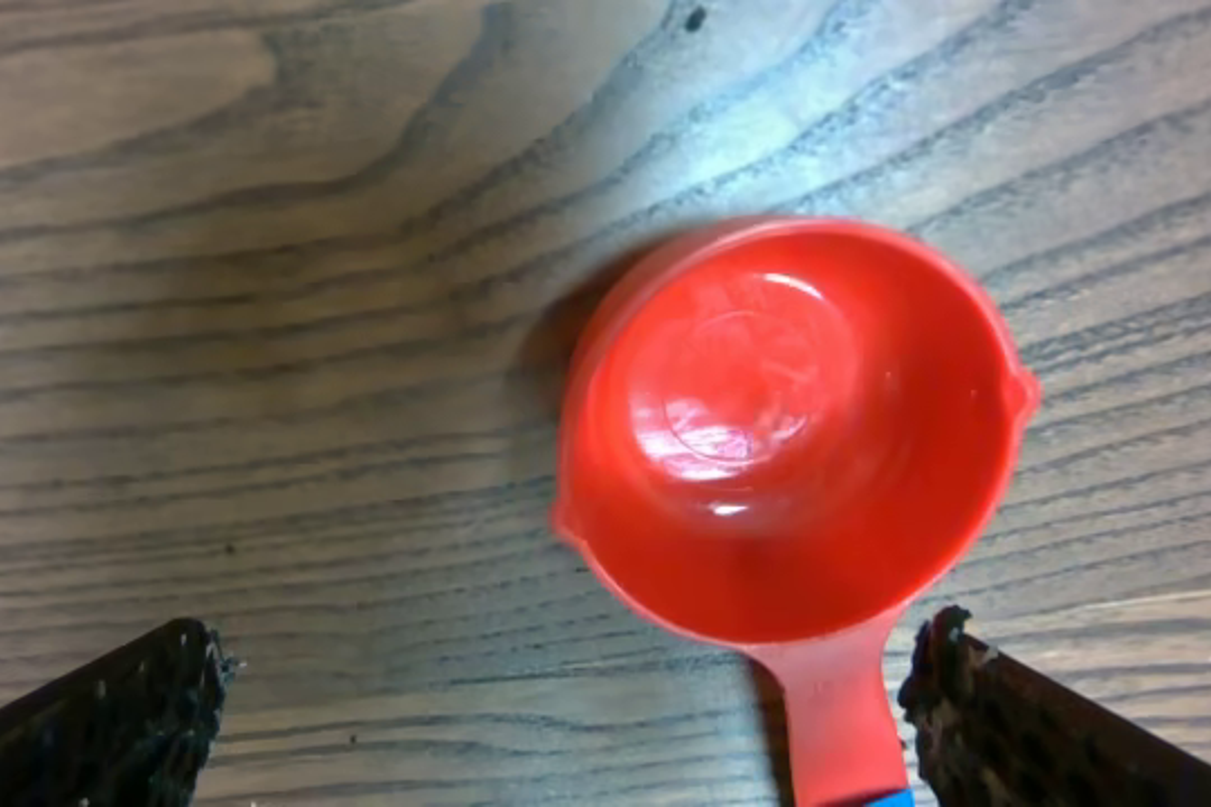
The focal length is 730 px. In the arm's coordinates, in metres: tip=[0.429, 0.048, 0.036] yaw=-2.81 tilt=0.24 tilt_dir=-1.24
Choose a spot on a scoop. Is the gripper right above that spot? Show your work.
Scoop: at (788, 427)
Where the gripper would land: (571, 535)
Error right in the image ≈ 0.037 m
Error up in the image ≈ 0.023 m
Image right, in the arm's axes = (cos(yaw), sin(yaw)) = (cos(-2.81), sin(-2.81)) = (-0.946, -0.326)
Image up, in the arm's axes = (-sin(yaw), cos(yaw)) = (0.326, -0.946)
Move = error right × image right + error up × image up = 0.037 × (-0.946, -0.326) + 0.023 × (0.326, -0.946) = (-0.028, -0.034) m
Target = tip + move = (0.429, 0.048) + (-0.028, -0.034) = (0.401, 0.014) m
Distance to move = √((-0.028)² + (-0.034)²) = 0.044 m
Lined up (within 0.02 m)? 0.044 ≥ 0.02, so no
